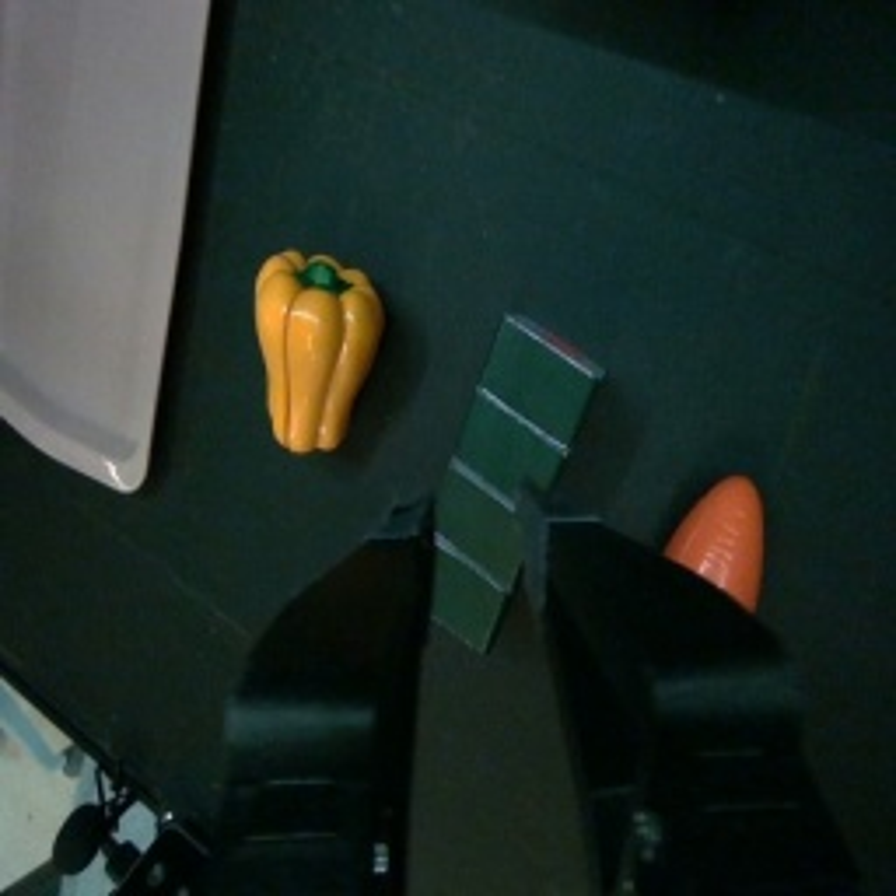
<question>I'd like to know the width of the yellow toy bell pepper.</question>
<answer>0.043 meters</answer>
